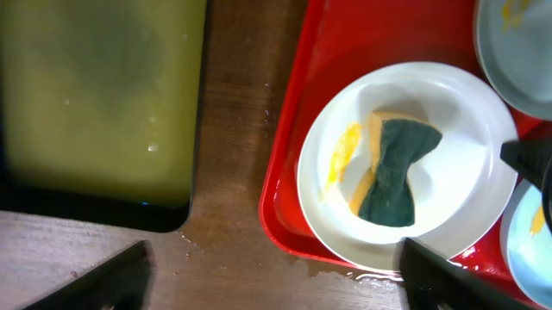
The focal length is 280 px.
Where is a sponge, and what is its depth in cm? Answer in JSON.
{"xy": [405, 138], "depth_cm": 21.6}
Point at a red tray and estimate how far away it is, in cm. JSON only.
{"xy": [363, 34], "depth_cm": 23.1}
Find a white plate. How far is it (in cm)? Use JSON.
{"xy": [461, 177], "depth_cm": 25.8}
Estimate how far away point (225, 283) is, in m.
0.29
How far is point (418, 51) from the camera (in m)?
0.23
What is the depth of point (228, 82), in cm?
24.2
